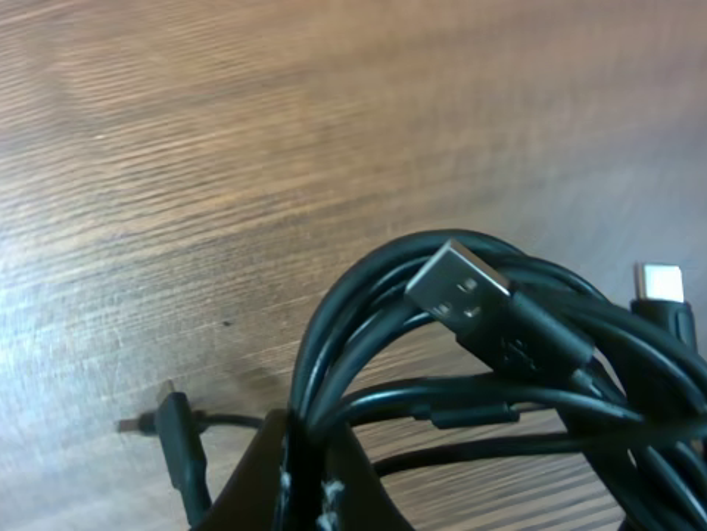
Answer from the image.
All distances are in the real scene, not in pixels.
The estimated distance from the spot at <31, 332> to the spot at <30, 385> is 19 millimetres.
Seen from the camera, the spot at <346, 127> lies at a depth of 188 millimetres.
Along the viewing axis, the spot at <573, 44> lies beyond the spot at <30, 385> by 45 millimetres.
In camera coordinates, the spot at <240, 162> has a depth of 181 millimetres.
